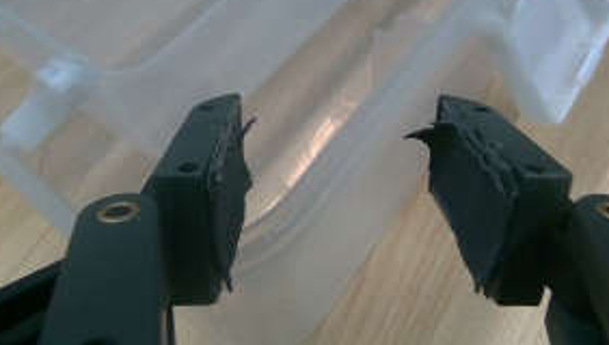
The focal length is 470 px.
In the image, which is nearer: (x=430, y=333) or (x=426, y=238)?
(x=430, y=333)

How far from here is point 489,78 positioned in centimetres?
24.4

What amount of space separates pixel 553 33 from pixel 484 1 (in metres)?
0.045

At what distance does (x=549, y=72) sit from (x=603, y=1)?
0.056 meters

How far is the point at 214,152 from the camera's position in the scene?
8.7cm

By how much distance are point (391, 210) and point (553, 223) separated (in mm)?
128

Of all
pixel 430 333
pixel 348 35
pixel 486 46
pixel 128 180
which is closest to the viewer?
pixel 486 46

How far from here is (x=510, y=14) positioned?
0.473 feet

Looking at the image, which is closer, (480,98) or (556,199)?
(556,199)

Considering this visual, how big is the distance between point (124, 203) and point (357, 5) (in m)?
0.249

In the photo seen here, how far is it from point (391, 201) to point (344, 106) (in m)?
0.065

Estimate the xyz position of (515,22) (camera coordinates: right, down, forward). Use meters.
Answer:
(0.068, -0.048, 0.148)

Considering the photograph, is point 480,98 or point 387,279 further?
point 480,98

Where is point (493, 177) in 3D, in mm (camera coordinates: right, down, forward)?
(33, 1, 81)

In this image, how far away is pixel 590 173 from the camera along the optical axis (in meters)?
0.211

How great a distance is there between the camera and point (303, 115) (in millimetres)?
245

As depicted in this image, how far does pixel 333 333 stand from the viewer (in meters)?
0.184

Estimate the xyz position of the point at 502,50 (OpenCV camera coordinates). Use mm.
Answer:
(65, -40, 152)

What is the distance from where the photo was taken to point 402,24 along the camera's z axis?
0.900 feet

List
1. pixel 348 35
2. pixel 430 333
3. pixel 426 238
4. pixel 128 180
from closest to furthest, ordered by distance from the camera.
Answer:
pixel 430 333 < pixel 426 238 < pixel 128 180 < pixel 348 35

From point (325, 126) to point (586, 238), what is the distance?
17.7 cm

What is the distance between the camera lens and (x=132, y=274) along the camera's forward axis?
63 mm

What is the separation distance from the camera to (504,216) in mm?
79
